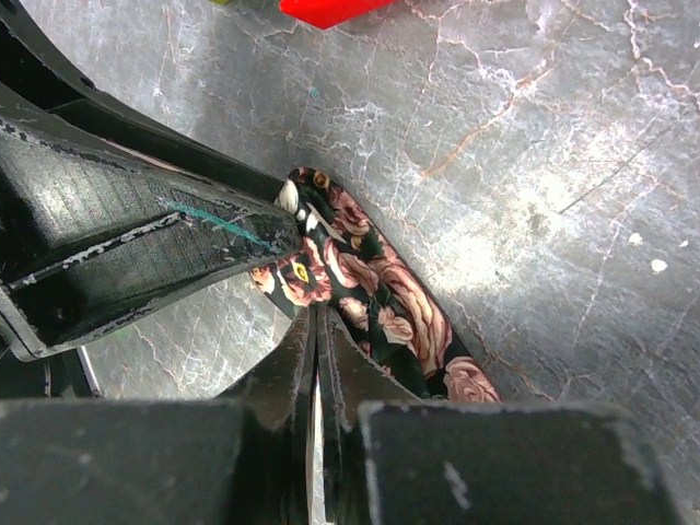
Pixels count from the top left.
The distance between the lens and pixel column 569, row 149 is 4.5 inches.
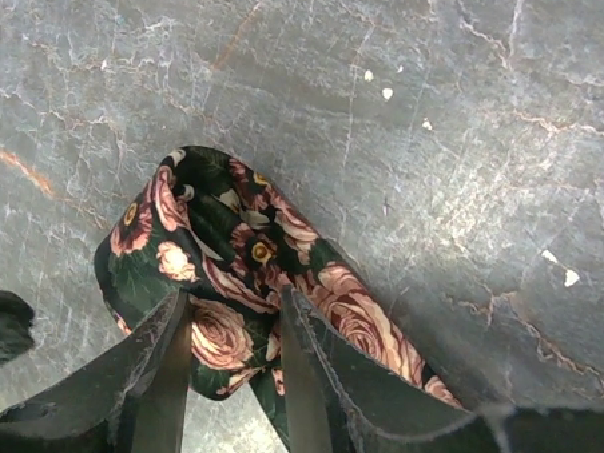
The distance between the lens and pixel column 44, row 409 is 2.8 inches.
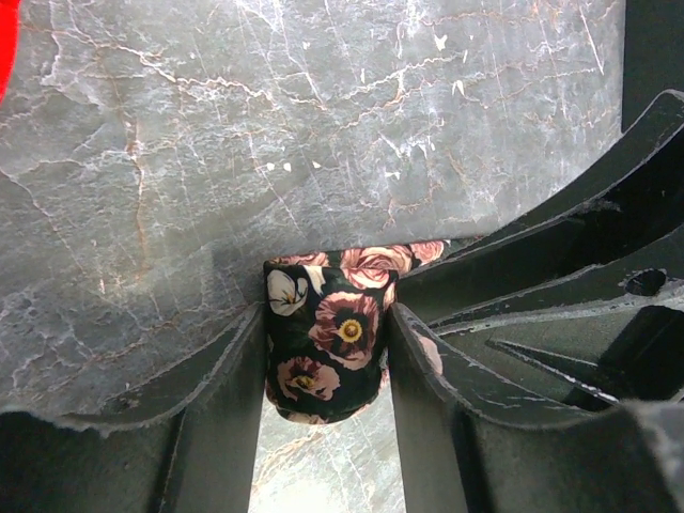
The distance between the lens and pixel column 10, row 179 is 4.1 inches.
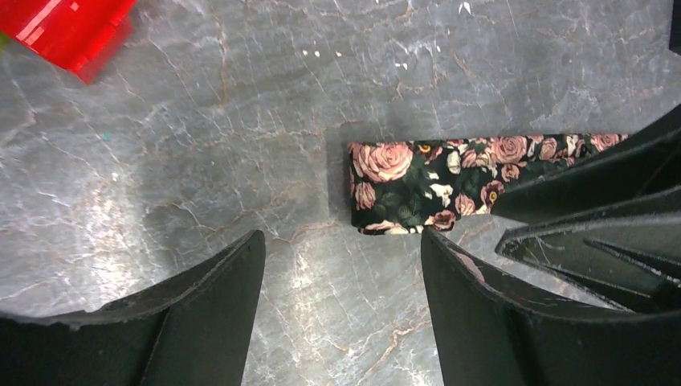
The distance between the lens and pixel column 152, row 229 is 6.5 inches.
